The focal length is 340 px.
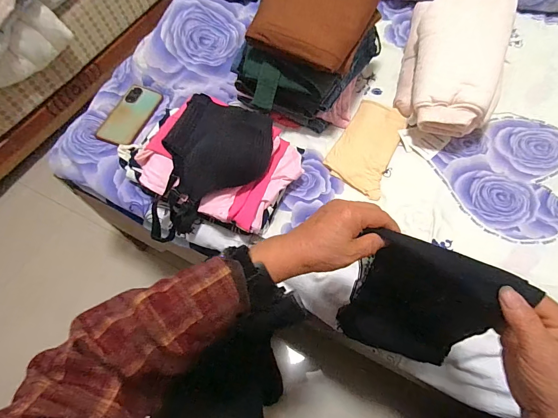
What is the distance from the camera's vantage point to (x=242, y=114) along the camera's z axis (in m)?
0.587

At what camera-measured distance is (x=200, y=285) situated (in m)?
0.316

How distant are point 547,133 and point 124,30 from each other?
1.551m

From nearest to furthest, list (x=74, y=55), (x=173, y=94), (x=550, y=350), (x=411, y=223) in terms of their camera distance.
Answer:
(x=550, y=350)
(x=411, y=223)
(x=173, y=94)
(x=74, y=55)

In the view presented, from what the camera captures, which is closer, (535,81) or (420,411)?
(535,81)

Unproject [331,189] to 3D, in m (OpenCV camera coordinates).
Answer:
(0.097, -0.036, 0.627)

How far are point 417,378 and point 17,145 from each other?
1464 mm

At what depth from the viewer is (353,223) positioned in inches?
13.06

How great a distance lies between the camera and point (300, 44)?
57.9 cm

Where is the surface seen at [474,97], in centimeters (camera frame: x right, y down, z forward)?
(33.0, -18.9, 58.1)

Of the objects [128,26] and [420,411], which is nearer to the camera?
[420,411]

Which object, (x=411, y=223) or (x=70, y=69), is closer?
(x=411, y=223)

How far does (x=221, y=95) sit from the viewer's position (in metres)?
0.778

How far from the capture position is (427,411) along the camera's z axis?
0.817m

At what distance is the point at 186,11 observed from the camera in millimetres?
806

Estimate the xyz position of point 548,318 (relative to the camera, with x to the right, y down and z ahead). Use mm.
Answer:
(225, 92, 287)

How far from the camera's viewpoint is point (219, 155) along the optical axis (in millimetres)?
592

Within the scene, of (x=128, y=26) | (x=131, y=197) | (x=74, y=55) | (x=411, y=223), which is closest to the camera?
(x=411, y=223)

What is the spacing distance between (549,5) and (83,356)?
1.116 meters

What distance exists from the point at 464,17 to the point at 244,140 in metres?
0.467

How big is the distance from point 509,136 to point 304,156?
39.4cm

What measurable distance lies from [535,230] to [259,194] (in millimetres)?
462

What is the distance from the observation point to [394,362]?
553mm
